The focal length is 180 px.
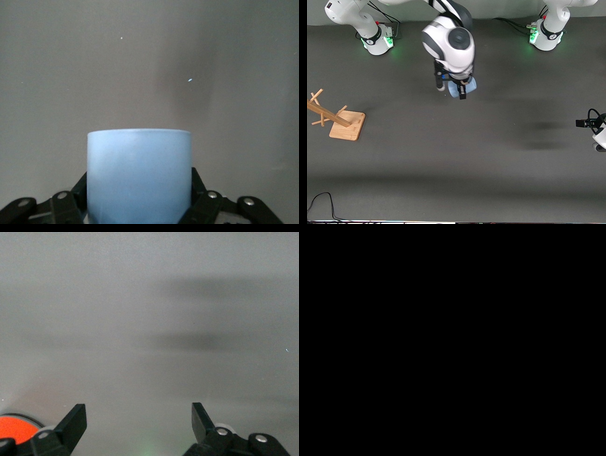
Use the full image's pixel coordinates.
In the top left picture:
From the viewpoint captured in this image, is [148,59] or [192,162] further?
[192,162]

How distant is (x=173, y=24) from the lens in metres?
0.342

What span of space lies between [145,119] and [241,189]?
0.252 meters

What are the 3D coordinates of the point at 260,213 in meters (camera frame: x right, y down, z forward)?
(0.056, 0.052, 0.092)

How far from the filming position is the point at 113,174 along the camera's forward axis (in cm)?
10.8

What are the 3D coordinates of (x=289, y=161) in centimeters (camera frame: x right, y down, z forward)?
(29.3, 10.2, 37.6)

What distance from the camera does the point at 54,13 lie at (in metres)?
0.330

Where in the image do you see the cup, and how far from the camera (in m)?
[139, 173], 0.106 m

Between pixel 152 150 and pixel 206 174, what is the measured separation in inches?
12.05

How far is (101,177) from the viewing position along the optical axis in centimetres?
11.2

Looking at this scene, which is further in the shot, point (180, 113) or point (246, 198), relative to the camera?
point (180, 113)

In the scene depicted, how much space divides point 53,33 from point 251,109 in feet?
1.350

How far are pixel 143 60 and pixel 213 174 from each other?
0.895ft

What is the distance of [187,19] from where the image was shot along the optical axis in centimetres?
34.2

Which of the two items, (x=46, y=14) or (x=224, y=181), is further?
(x=224, y=181)

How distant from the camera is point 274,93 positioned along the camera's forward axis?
1.193 feet

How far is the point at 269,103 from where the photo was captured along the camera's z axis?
365mm

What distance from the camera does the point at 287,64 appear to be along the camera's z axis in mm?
359
